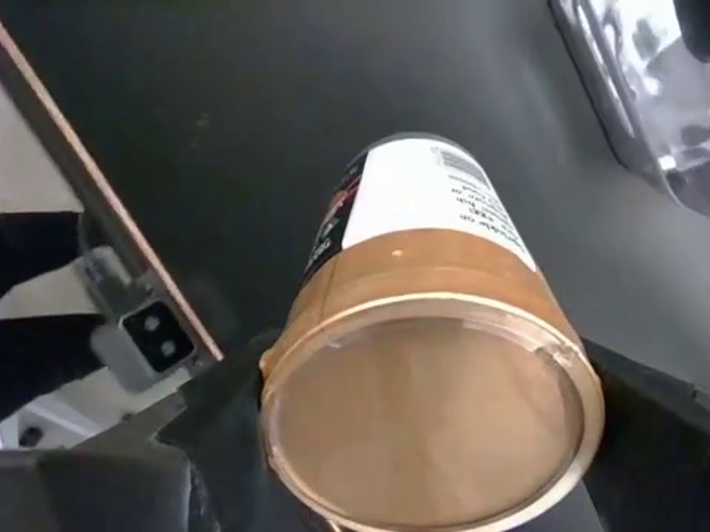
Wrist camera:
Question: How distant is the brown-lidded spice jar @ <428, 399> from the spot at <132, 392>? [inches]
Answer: 10.2in

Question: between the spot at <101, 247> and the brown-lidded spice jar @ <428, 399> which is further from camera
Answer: the spot at <101, 247>

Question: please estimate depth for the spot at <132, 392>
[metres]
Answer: 0.287m

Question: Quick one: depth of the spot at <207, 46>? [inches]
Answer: 10.8in

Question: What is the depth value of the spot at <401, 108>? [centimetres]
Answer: 25.7cm

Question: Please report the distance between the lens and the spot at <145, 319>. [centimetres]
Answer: 29.4cm

